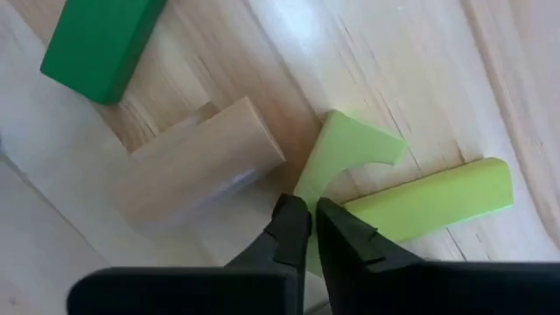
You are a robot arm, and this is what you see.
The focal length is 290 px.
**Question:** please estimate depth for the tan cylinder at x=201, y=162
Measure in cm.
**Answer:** 10.1 cm

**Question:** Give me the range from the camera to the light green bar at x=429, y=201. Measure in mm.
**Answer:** 121 mm

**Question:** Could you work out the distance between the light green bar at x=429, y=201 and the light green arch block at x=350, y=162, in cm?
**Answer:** 4.2 cm

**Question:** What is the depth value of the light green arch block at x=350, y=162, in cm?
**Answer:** 10.9 cm

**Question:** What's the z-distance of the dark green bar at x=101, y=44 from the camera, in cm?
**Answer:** 10.0 cm

